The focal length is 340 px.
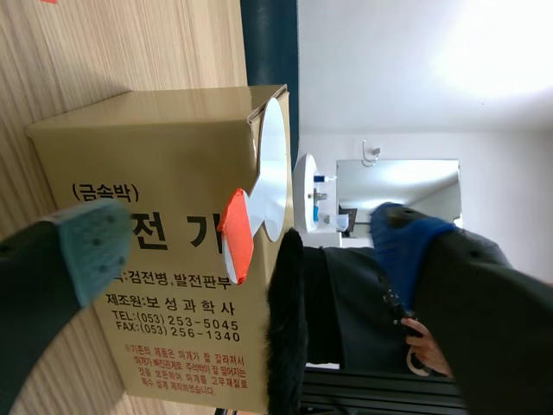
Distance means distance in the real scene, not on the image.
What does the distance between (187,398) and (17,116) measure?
182 mm

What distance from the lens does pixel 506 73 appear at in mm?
1885

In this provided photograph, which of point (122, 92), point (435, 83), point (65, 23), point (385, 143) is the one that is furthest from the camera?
point (385, 143)

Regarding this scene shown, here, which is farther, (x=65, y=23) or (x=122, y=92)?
(x=122, y=92)

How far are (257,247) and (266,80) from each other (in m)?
0.481

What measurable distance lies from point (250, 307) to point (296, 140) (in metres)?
0.510

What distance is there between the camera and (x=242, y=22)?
0.517 m

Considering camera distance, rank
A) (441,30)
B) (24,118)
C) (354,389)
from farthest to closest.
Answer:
(441,30) → (354,389) → (24,118)

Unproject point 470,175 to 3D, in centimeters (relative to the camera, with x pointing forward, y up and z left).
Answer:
(263.3, 23.1, -148.3)

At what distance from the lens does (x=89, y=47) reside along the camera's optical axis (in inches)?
7.35

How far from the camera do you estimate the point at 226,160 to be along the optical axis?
0.138m

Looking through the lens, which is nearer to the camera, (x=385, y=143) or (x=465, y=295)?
(x=465, y=295)

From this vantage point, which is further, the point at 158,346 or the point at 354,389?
the point at 354,389

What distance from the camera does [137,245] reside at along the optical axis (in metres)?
0.165

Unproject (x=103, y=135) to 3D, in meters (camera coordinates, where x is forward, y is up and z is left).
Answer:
(0.142, 0.030, 0.076)

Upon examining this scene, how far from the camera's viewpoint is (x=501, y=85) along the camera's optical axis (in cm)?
200.4

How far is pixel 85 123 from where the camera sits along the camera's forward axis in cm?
14.7

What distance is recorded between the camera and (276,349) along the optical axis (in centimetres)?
17.4

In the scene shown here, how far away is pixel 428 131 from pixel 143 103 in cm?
288.2

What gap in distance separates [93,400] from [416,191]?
297.4 centimetres

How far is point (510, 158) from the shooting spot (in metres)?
2.582

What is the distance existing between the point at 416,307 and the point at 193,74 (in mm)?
303

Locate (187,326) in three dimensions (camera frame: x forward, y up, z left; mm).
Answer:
(184, -66, 52)
